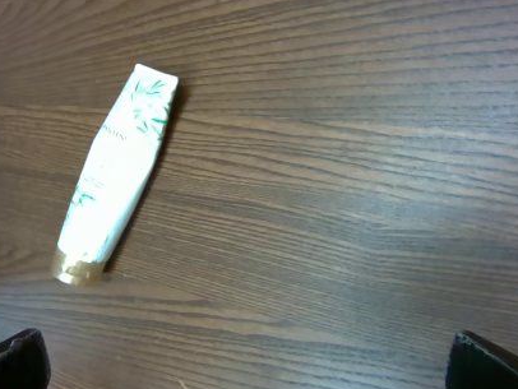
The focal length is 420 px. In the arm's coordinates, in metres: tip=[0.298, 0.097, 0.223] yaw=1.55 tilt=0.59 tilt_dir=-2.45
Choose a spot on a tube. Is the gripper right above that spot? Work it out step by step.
Tube: pixel (125, 147)
Where the gripper would land: (372, 251)
Error right in the picture ≈ -0.211 m
Error up in the picture ≈ 0.086 m
Picture right, in the arm's axes = (cos(yaw), sin(yaw)) = (cos(1.55), sin(1.55)) = (0.021, 1.000)
Picture up, in the arm's axes = (-sin(yaw), cos(yaw)) = (-1.000, 0.021)
Move = error right * picture right + error up * picture up = -0.211 * (0.021, 1.000) + 0.086 * (-1.000, 0.021) = (-0.090, -0.209) m
Goal = tip + move = (0.298, 0.097) + (-0.090, -0.209) = (0.208, -0.112) m
Length of the move = sqrt((-0.090)^2 + (-0.209)^2) = 0.228 m
Lined up (within 0.02 m)? 0.228 >= 0.02, so no
